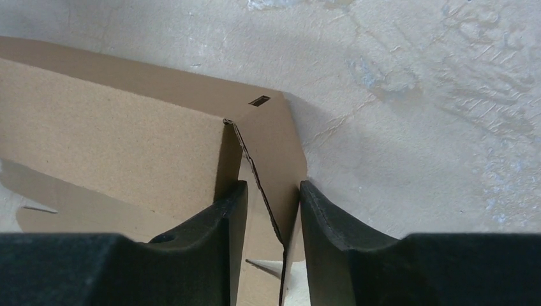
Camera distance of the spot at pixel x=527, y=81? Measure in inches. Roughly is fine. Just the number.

7

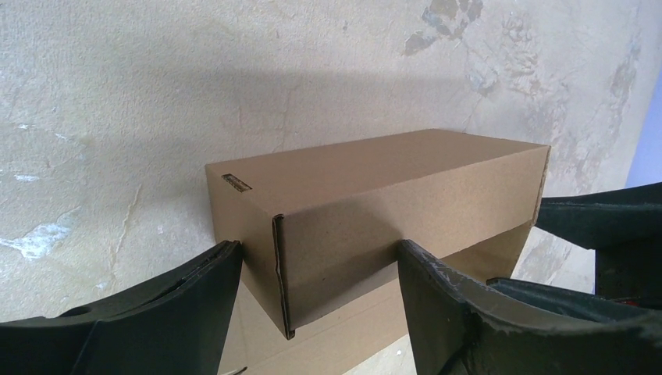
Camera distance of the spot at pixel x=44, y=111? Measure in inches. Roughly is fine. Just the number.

5

